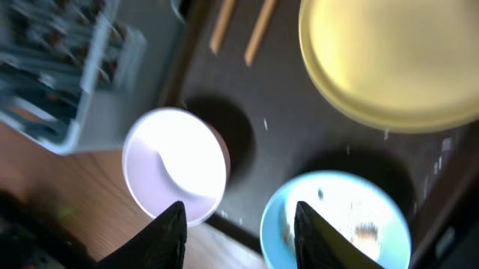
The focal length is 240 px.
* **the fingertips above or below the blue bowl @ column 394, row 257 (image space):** Above.
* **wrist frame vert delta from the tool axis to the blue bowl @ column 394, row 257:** Down 4.4 inches.
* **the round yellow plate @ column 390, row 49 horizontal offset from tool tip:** Right 5.4 inches.
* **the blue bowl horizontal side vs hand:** Right.
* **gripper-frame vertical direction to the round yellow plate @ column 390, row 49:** Up.
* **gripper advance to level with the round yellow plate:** 6.2 inches.
